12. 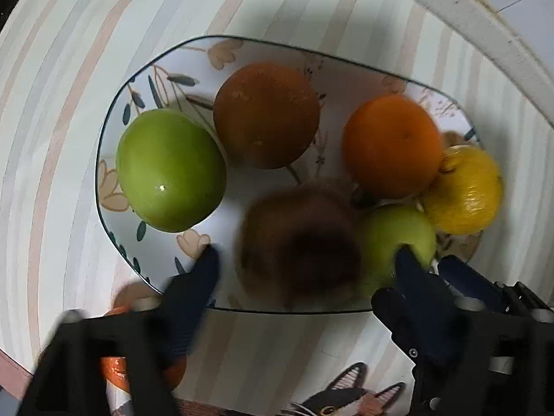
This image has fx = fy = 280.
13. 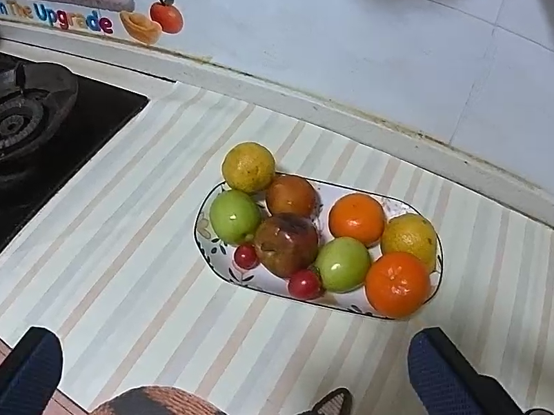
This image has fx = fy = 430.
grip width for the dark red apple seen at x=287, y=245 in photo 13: 65 millimeters
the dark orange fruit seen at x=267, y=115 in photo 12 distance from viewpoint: 123 millimeters
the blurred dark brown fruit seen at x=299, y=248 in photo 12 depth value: 113 millimeters
